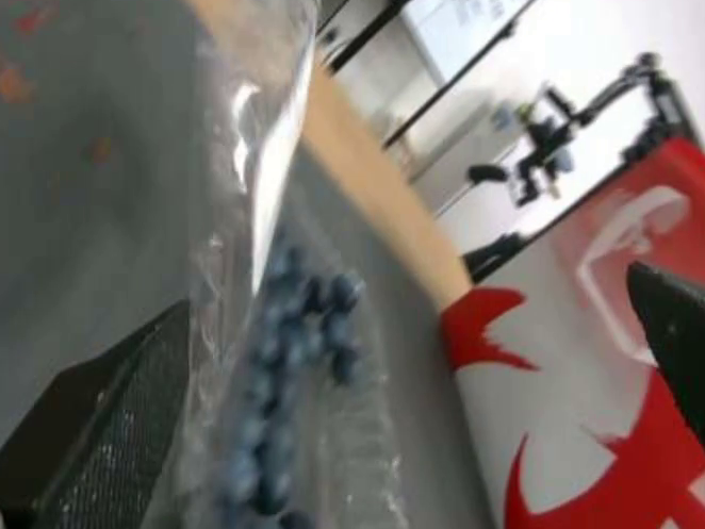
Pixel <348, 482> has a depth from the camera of 280 millimetres.
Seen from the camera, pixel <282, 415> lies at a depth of 219 millimetres.
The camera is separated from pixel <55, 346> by 168 millimetres.
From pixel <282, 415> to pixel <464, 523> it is 231 millimetres.
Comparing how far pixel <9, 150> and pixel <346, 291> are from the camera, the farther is pixel <346, 291>.
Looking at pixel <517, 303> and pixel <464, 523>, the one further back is pixel <517, 303>.
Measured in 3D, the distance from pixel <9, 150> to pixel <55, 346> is 60 millimetres.
